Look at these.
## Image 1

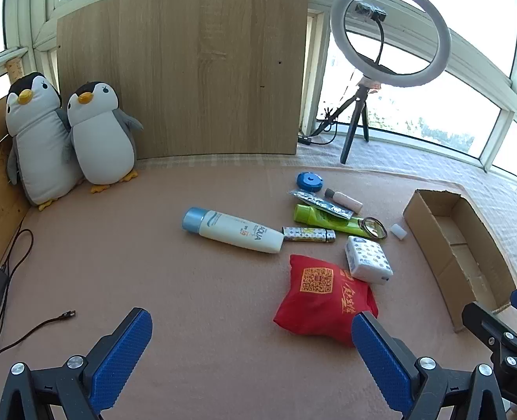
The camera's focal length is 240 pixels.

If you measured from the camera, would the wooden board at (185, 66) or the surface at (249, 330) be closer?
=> the surface at (249, 330)
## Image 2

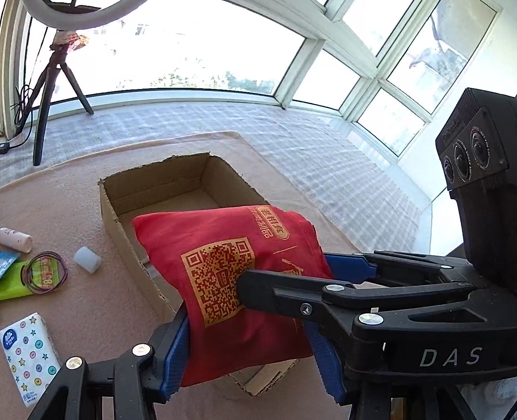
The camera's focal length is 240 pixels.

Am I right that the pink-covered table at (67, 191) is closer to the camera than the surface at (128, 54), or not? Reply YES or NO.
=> YES
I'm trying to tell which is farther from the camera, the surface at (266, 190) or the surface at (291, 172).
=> the surface at (291, 172)
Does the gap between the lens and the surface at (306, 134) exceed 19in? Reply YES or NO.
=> YES
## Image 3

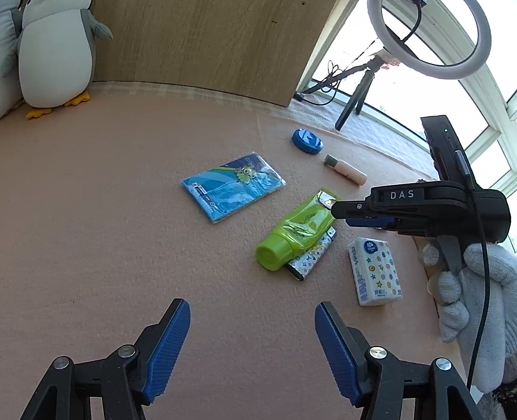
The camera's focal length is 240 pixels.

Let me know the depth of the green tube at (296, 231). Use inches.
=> 9.2in
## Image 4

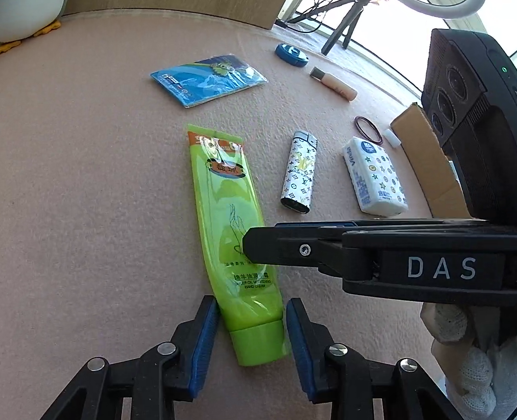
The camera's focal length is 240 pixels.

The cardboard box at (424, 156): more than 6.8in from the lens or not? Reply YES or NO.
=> YES
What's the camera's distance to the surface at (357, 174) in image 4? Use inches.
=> 8.4in
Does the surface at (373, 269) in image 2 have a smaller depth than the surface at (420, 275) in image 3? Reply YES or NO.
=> YES
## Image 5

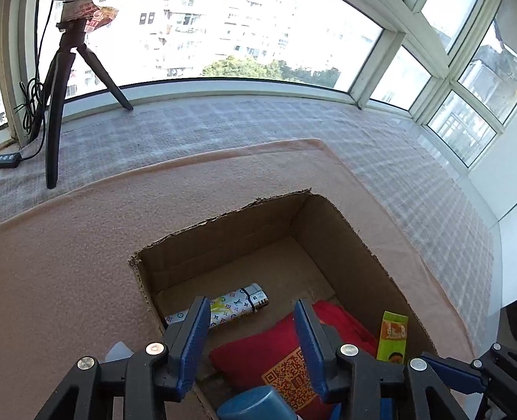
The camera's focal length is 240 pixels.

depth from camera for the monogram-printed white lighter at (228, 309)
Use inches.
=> 6.7in
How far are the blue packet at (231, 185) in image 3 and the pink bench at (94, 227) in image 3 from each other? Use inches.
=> 5.7in
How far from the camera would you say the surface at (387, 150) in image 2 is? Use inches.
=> 54.4in
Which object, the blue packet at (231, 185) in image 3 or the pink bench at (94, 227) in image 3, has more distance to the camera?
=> the blue packet
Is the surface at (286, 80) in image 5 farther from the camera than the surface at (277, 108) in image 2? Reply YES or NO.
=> NO
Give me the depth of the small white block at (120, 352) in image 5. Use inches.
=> 5.1in
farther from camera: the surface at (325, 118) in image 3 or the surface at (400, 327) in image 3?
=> the surface at (325, 118) in image 3
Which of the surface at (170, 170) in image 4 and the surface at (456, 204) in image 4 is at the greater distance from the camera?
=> the surface at (456, 204) in image 4
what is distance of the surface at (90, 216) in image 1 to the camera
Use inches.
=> 14.6in
